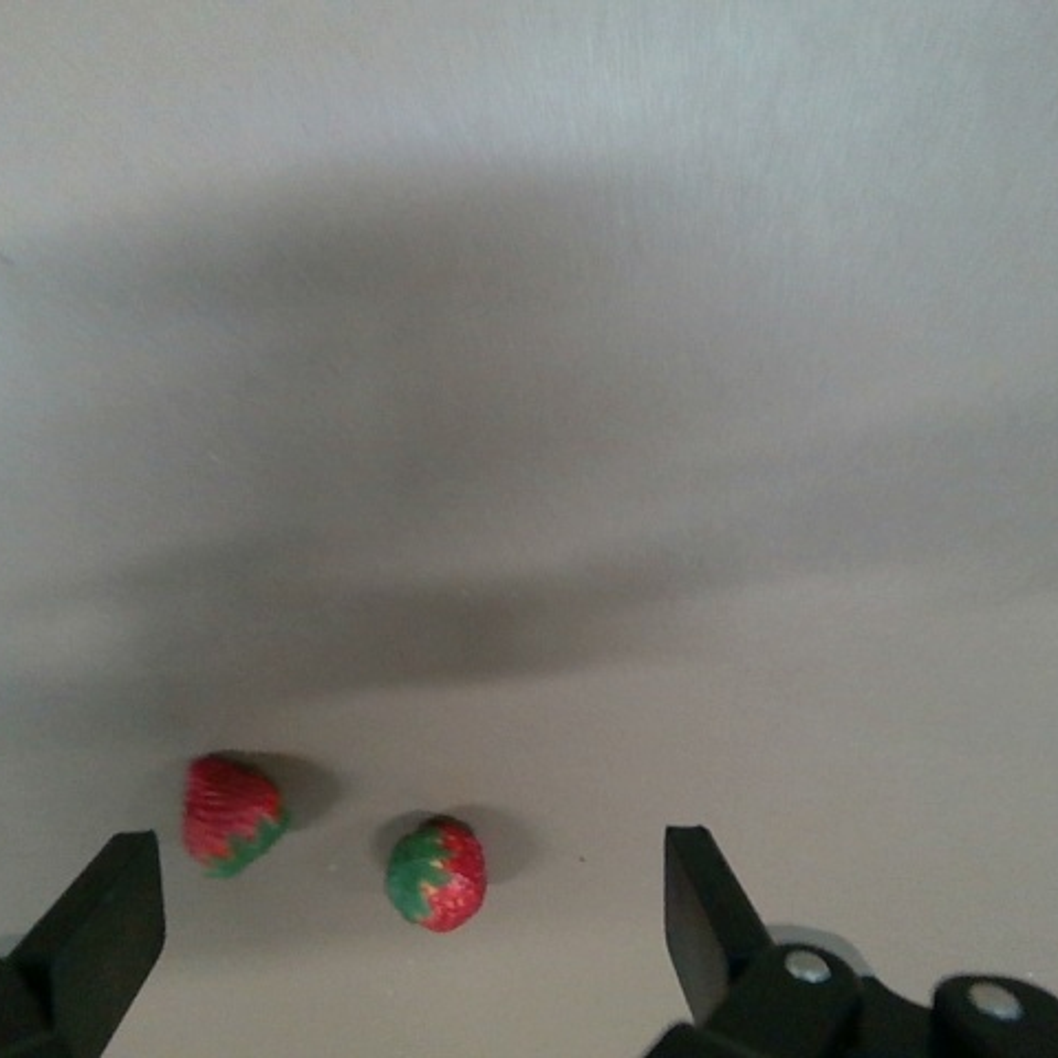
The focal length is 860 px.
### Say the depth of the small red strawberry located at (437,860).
26.5 cm

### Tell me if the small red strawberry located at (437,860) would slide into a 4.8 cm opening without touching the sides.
yes

